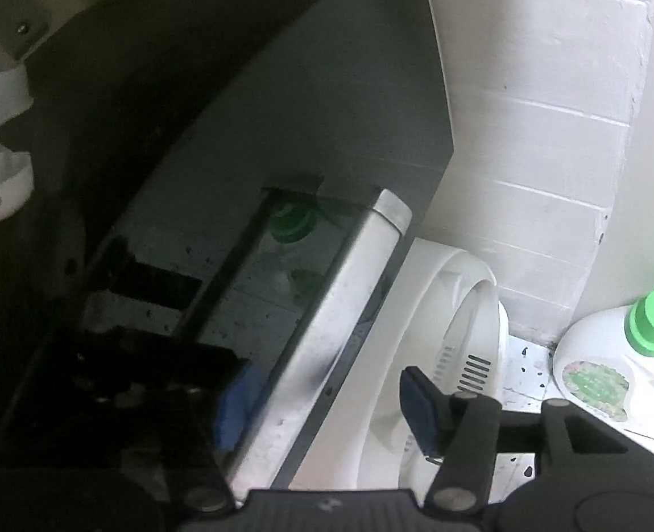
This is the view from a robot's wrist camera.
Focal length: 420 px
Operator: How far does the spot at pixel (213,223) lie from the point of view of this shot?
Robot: 10.7 cm.
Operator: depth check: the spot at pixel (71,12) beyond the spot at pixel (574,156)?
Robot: Yes.
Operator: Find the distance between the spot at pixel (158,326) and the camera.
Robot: 9.8 cm.
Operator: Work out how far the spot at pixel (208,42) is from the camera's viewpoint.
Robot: 12.0 cm.
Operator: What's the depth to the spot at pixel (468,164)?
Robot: 36.0 cm.
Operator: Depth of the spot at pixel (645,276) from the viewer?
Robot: 33.8 cm.
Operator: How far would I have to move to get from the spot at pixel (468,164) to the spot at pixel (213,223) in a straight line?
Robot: 30.8 cm.
